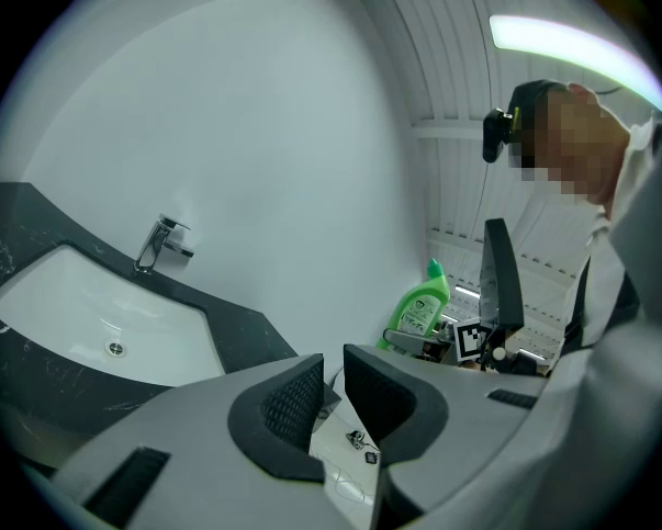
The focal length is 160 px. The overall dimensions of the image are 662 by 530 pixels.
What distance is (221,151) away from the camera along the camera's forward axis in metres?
0.41

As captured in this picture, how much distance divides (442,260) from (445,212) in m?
1.43

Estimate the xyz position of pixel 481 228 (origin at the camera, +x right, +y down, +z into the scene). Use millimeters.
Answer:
(2111, -520, 1824)

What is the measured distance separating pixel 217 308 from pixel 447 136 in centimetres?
195.0

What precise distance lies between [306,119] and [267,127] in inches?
7.62

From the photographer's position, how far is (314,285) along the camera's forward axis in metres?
0.94

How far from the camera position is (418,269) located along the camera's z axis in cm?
278.6

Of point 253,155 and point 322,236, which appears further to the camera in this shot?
point 322,236

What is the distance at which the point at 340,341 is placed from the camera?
143.2cm

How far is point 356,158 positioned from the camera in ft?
2.75

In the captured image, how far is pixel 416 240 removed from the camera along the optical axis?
7.027ft

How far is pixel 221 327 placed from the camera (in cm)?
40.1

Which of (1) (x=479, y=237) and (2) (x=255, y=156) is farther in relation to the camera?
(1) (x=479, y=237)

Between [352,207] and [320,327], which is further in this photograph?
[320,327]

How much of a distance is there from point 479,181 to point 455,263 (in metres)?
2.04

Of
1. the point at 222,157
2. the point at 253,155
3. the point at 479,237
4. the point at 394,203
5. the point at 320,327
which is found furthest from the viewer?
the point at 479,237

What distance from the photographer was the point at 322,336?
1.17 meters

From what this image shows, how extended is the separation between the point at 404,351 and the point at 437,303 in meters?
0.11

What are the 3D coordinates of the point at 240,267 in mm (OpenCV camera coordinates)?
(-350, 8, 601)

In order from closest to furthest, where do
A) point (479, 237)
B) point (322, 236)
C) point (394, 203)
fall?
point (322, 236)
point (394, 203)
point (479, 237)

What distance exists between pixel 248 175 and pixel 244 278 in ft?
1.28

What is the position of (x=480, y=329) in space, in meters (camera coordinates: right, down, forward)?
(0.243, 0.105, 0.204)

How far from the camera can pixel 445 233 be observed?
238.7 centimetres
